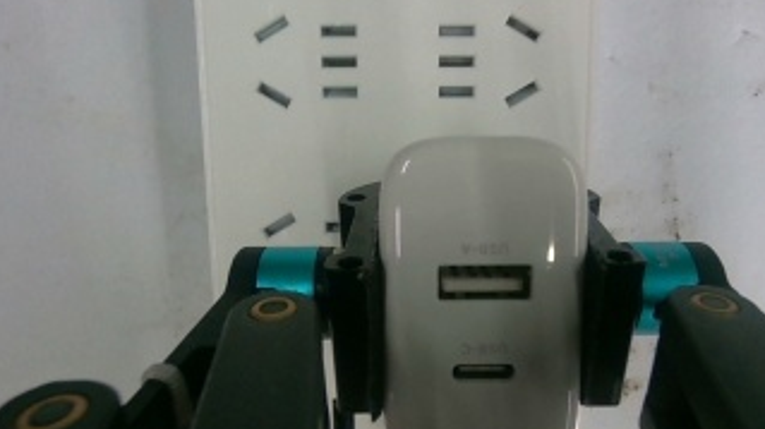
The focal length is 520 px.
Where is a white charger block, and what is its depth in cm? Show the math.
Pixel: (483, 293)
Opposite edges: (387, 304), (579, 304)
Size in the image = 579 − 387 = 192 px
Real size ≈ 3.2 cm
Distance from the camera = focal length × real size ÷ size in the image = 520 × 3.2 ÷ 192 = 8.7 cm
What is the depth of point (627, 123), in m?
0.144
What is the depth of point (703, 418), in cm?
6.3
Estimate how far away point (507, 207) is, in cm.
8.4
